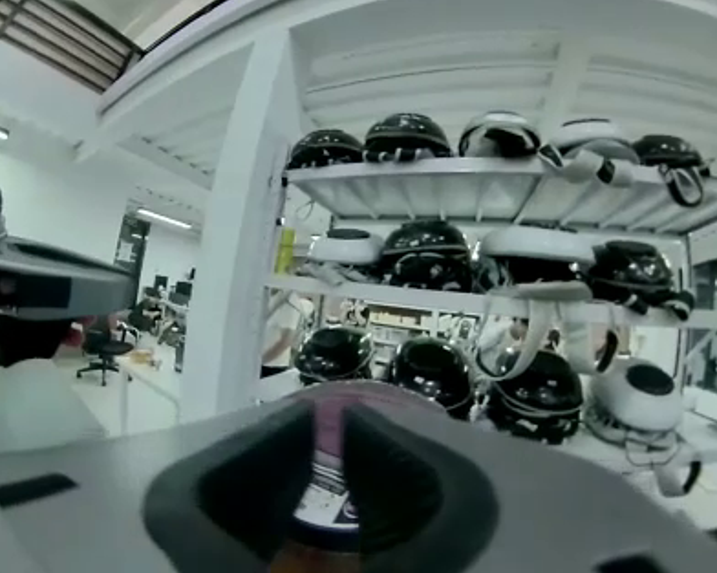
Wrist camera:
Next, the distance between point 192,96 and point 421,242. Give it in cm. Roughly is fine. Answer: Straight line: 188 cm.
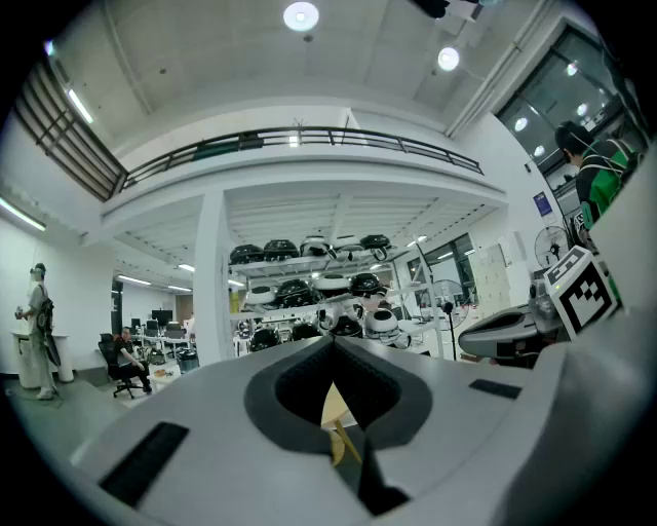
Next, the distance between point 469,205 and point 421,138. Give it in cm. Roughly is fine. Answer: Straight line: 193 cm.
